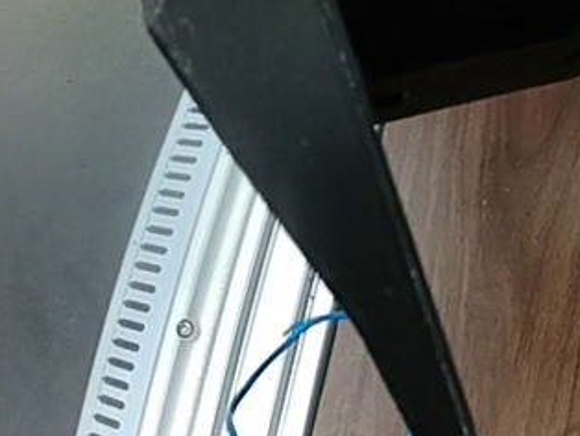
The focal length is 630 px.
- distance from camera to point 318,17 (mm)? No need to be exact. Just the number.
= 63
- distance from camera to point 58,296 (mm)? No need to be exact. Just the number.
= 359
- distance from camera to point 34,409 (mm)? No need to be exact. Just the number.
= 338
- distance from camera to point 486,176 (mm)? No need to be exact. Just the number.
= 310
